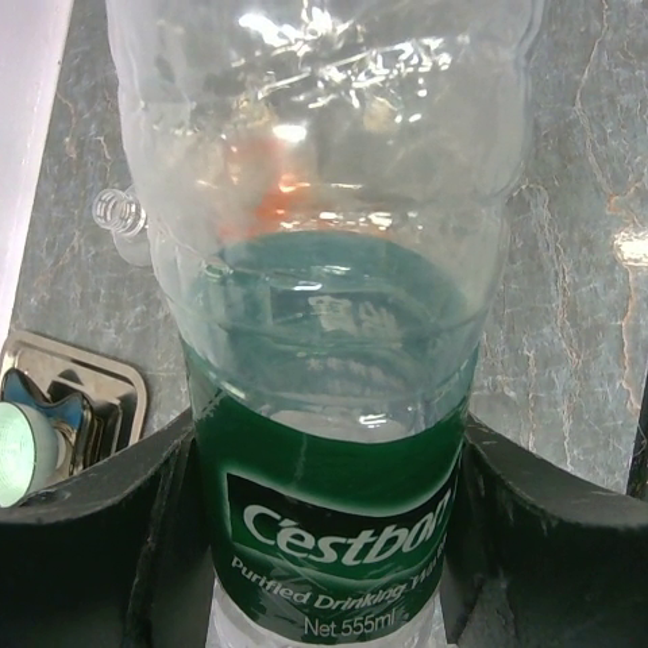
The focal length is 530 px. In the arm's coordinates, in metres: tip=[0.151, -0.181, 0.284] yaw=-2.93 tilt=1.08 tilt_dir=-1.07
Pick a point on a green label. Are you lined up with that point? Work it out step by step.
Green label: pixel (335, 500)
Spot straight below the gripper: (508, 391)
Offset right in the image ≈ 0.034 m, after correcting for the viewing angle (in raw pixels, the point is left of the landing spot)
Offset up in the image ≈ -0.017 m
Image right, in the arm's axes = (cos(yaw), sin(yaw)) = (cos(-2.93), sin(-2.93)) = (-0.978, -0.210)
Image up, in the arm's axes = (-sin(yaw), cos(yaw)) = (0.210, -0.978)
Move = offset right · image right + offset up · image up = 0.034 · (-0.978, -0.210) + (-0.017) · (0.210, -0.978) = (-0.037, 0.009) m
Goal = tip + move = (0.151, -0.181) + (-0.037, 0.009) = (0.114, -0.172) m
Distance to move = √((-0.037)² + 0.009²) = 0.038 m
Lined up (within 0.02 m)? 0.038 ≥ 0.02, so no
